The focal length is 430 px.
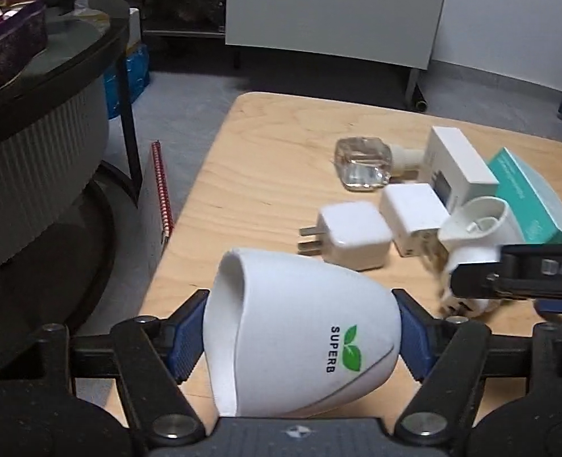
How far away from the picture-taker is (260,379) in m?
0.105

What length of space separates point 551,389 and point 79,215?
0.945m

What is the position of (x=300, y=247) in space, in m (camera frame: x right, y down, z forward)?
(0.013, 0.013, 0.285)

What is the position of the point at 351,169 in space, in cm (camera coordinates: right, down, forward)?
(5.7, -4.8, 33.7)

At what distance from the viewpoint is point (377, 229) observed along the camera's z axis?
26.8cm

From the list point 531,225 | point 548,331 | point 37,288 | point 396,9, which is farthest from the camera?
point 396,9

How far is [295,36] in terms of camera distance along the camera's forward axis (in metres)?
1.141

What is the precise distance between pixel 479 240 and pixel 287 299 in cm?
16.6

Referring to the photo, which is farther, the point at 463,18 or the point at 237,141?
the point at 463,18

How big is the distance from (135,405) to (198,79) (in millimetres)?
1476

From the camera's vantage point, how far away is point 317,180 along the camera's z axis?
357 mm

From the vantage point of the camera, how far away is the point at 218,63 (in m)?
1.516

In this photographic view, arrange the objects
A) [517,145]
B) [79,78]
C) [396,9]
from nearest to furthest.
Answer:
[79,78]
[517,145]
[396,9]

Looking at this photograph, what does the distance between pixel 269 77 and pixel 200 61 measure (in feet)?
0.992

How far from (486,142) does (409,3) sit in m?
0.804

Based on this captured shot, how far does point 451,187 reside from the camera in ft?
0.948

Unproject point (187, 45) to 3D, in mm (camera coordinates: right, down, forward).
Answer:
(-395, -750, 1609)

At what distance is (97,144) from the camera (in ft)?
1.926

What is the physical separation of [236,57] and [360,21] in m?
0.571

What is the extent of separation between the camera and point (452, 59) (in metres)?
1.606

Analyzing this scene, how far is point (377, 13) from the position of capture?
3.478ft

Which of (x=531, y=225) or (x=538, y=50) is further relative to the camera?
(x=538, y=50)

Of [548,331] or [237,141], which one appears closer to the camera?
[548,331]
